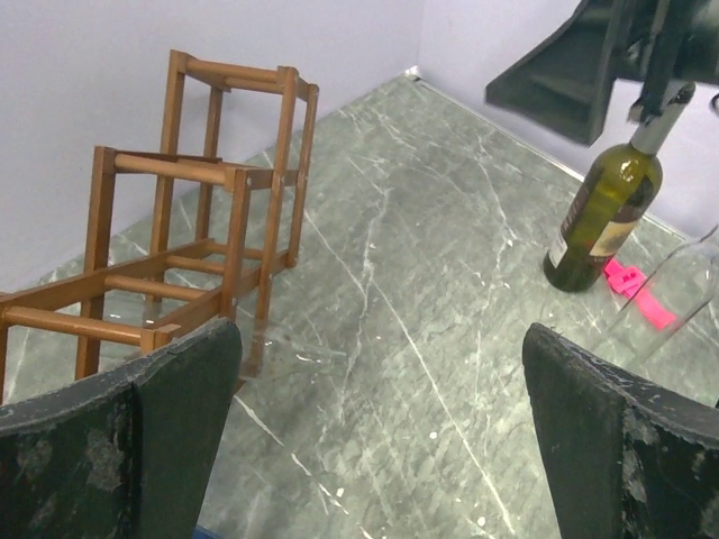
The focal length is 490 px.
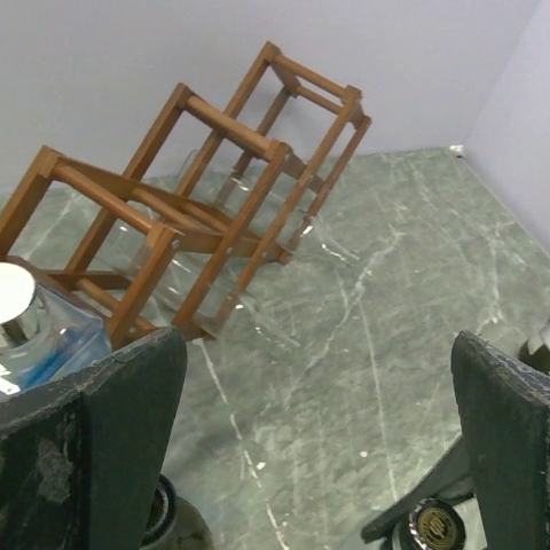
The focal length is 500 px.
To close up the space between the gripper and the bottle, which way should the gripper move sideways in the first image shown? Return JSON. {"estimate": "right"}
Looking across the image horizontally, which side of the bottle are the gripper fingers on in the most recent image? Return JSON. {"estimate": "right"}
